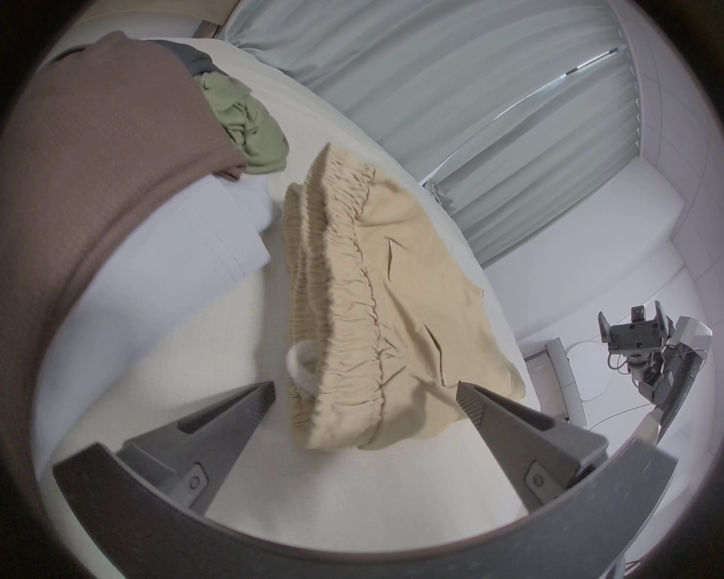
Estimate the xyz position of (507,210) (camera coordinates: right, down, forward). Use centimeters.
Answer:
(124.3, -68.4, 136.2)

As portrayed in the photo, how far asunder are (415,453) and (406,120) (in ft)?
4.245

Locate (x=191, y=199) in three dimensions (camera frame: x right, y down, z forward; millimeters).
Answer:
(-71, -38, 61)

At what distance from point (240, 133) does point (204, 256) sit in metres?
0.125

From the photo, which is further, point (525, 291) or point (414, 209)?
point (525, 291)

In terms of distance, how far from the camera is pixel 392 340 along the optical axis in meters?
0.091

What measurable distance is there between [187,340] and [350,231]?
0.090 m

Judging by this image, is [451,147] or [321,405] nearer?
[321,405]

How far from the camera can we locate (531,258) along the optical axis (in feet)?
5.204

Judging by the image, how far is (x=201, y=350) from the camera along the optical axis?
0.211 feet

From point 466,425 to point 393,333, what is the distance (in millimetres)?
172

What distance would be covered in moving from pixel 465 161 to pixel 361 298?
146.5cm

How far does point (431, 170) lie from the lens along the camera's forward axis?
112.2 centimetres

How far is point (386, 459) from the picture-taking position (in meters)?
0.093

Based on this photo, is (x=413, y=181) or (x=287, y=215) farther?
(x=413, y=181)

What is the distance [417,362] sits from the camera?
102 millimetres

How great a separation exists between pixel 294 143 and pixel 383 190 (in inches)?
7.13

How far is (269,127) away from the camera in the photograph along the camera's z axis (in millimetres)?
129

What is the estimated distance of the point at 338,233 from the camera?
0.287ft

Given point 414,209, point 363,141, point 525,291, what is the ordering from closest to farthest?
point 414,209 → point 363,141 → point 525,291

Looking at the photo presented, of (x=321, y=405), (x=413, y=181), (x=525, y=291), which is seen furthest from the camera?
(x=525, y=291)

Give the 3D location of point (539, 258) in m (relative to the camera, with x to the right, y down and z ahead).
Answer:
(1.783, -0.319, 1.530)

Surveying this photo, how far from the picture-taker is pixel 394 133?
91.2 cm
